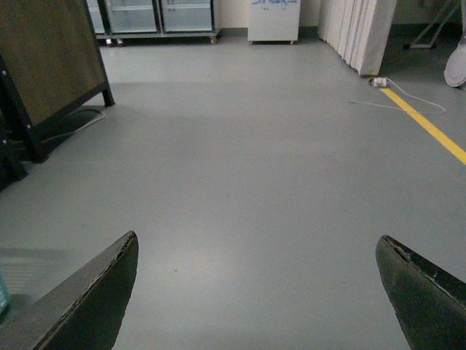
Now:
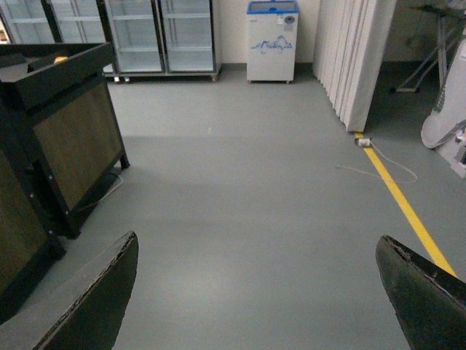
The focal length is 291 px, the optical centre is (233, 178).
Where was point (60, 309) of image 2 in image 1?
on the gripper
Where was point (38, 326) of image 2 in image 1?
on the gripper
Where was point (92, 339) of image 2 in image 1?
on the gripper
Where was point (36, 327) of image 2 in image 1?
on the gripper
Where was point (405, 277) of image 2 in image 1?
on the gripper
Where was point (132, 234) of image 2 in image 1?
on the gripper
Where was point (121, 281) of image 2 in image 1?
on the gripper
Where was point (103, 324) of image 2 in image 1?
on the gripper
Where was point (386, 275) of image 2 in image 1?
on the gripper
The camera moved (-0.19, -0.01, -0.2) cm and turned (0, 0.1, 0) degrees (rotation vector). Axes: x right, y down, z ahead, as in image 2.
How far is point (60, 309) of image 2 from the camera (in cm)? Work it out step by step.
Match in image 1: it moves with the camera, so can't triangulate
Depth by eye ~ 6.5 cm
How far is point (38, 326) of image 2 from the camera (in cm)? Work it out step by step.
Match in image 1: it moves with the camera, so can't triangulate
Depth by eye ~ 6.0 cm
